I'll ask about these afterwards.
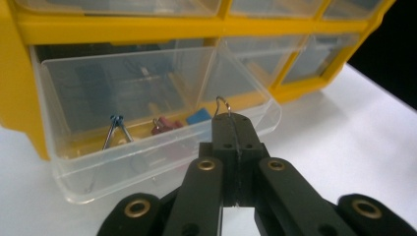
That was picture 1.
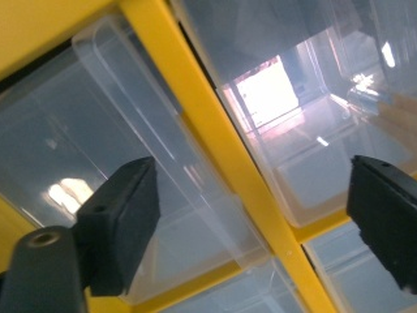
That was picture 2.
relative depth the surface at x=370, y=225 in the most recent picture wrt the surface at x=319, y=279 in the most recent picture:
-68 mm
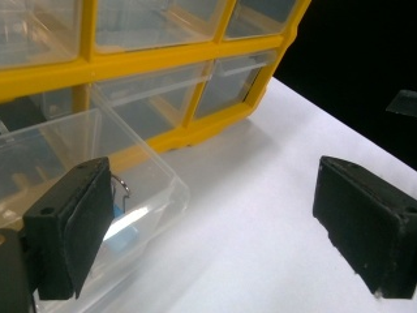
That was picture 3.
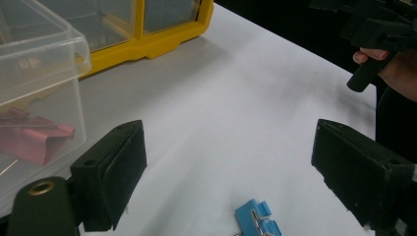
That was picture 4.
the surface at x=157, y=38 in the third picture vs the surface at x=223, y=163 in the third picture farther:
The surface at x=223, y=163 in the third picture
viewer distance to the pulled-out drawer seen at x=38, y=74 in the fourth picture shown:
78 mm
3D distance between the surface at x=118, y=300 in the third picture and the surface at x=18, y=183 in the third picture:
100 mm
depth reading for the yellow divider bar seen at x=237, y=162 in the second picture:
109 mm
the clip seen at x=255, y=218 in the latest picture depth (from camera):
143 mm
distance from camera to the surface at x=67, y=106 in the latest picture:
112 mm
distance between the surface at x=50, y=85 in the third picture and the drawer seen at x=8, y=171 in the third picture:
51 mm
